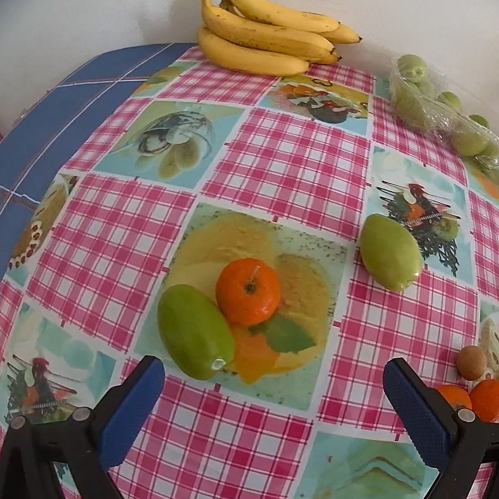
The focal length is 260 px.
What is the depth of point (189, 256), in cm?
17.0
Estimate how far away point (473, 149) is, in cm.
22.1
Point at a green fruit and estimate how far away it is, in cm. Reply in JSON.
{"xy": [196, 335], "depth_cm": 12.4}
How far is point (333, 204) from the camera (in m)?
0.193
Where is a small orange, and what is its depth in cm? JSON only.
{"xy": [249, 289], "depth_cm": 13.7}
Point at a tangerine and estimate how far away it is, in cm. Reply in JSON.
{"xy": [456, 395], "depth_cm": 12.3}
